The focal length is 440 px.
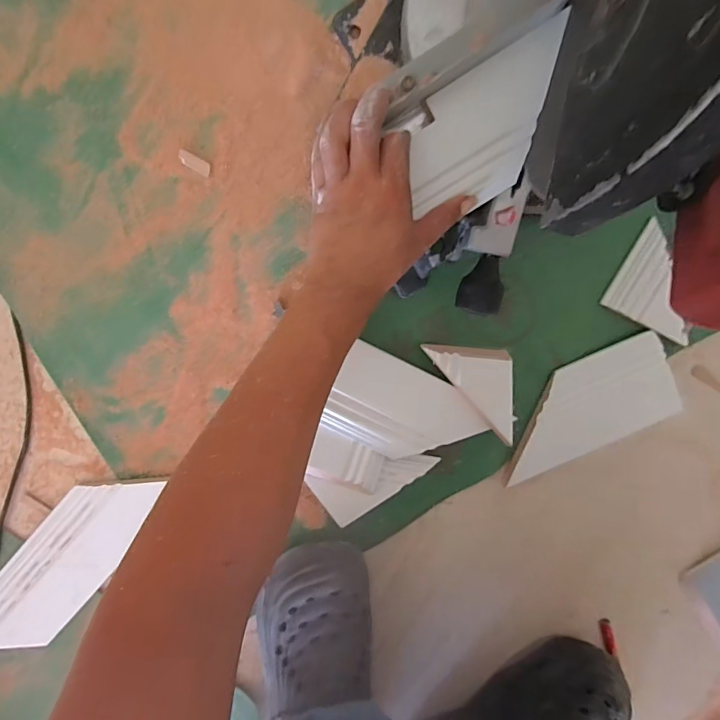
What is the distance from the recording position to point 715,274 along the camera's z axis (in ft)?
0.882

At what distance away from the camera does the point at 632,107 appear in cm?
23.4

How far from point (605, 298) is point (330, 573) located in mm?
409

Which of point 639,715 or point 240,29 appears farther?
point 639,715

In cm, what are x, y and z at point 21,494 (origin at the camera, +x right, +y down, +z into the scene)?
(-39.0, 15.3, 47.6)

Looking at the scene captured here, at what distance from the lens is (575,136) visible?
0.280 m

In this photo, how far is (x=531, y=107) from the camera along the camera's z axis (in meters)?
0.367

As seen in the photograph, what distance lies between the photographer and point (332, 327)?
32.5cm

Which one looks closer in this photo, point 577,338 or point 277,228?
point 277,228

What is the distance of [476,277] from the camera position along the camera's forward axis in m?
0.415

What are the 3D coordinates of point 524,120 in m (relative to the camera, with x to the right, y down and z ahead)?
(0.132, -0.199, 0.366)

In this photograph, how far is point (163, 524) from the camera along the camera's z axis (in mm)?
245

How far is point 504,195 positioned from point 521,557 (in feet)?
1.351

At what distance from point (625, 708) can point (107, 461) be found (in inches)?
24.35

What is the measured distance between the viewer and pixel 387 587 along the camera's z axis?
53.8 centimetres

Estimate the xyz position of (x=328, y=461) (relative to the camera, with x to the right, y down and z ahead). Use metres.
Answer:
(-0.039, 0.109, 0.493)

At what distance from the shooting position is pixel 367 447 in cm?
49.1

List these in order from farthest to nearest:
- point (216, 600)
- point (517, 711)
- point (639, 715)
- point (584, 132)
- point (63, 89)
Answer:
point (639, 715) > point (517, 711) > point (63, 89) > point (584, 132) > point (216, 600)

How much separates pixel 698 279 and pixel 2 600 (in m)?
0.714

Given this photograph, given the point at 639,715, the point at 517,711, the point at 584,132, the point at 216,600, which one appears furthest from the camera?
the point at 639,715

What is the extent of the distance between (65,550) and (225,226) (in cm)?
40.9

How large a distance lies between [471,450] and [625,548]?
205 mm

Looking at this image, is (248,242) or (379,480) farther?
(379,480)
